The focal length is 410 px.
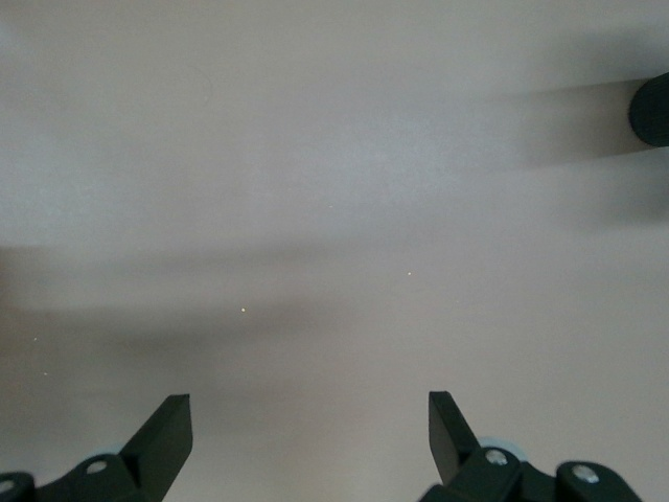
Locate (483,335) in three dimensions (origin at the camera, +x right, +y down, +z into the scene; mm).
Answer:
(210, 119, 581)

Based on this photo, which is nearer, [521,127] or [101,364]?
[521,127]

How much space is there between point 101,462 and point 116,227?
0.527 m

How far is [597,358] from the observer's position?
0.584 m

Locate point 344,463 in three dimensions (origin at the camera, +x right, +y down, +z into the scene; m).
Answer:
(0.011, 0.318, 0.606)

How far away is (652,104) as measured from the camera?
1.647 ft

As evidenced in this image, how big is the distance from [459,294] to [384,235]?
13.6 centimetres

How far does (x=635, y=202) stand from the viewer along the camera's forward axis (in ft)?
1.823

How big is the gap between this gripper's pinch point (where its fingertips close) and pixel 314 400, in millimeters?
458

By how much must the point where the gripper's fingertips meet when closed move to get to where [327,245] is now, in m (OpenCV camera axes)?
(-0.002, -0.070, 0.402)

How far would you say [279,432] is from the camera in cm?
60.1

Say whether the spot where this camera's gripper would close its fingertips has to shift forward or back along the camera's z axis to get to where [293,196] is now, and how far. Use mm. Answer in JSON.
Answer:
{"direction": "forward", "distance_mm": 393}

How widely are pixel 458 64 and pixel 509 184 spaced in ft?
0.575

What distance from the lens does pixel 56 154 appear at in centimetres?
55.2

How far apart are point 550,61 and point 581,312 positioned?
349mm

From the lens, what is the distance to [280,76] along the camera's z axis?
538 mm

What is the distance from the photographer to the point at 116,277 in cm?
57.3

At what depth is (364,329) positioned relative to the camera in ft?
1.904

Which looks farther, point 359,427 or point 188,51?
point 359,427

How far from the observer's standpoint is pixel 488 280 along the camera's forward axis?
57.1 centimetres

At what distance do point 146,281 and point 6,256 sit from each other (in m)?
0.202

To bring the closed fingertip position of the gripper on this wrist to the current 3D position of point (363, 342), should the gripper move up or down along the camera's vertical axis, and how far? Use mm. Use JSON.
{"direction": "down", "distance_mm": 69}

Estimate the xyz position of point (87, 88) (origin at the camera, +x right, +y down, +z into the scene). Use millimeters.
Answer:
(-338, -222, 541)

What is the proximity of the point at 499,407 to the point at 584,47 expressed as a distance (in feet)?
1.682

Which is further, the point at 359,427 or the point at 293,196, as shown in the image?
the point at 359,427
